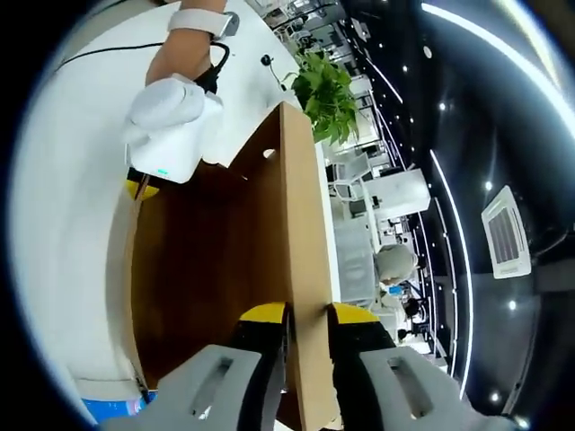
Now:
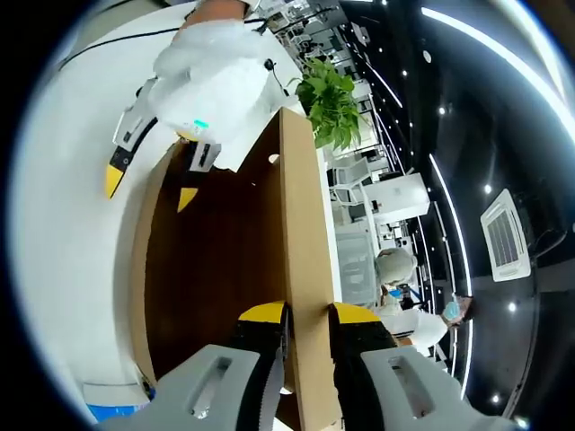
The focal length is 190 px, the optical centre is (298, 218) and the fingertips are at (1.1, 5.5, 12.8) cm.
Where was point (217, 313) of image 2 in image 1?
[210, 310]
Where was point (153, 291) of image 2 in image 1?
[142, 286]
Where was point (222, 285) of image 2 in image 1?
[214, 281]
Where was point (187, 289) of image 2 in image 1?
[179, 285]
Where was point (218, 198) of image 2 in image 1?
[209, 194]
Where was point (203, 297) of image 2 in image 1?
[195, 293]
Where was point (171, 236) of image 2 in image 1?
[162, 233]
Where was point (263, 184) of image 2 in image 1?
[258, 180]
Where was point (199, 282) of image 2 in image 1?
[191, 278]
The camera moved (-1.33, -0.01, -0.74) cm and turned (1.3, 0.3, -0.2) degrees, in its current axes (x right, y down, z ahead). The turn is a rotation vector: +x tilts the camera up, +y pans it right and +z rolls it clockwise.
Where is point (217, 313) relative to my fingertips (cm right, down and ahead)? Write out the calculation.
Same point in image 1: (210, 310)
Lens distortion: too large to triangulate
Depth ≈ 25.1 cm
Right of the camera ≈ -12.6 cm
Down from the camera ≈ 14.9 cm
From the fingertips = (right, down, depth) − fingertips = (-12.6, 14.9, 25.1) − (1.1, 5.5, 12.8) = (-13.7, 9.4, 12.3) cm
Would the fingertips close on that exact spot? no
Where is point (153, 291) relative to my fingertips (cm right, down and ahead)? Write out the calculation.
Same point in image 1: (142, 286)
Lens distortion: too large to triangulate
Depth ≈ 20.1 cm
Right of the camera ≈ -21.2 cm
Down from the camera ≈ 10.6 cm
From the fingertips = (right, down, depth) − fingertips = (-21.2, 10.6, 20.1) − (1.1, 5.5, 12.8) = (-22.3, 5.1, 7.3) cm
Would the fingertips close on that exact spot? no
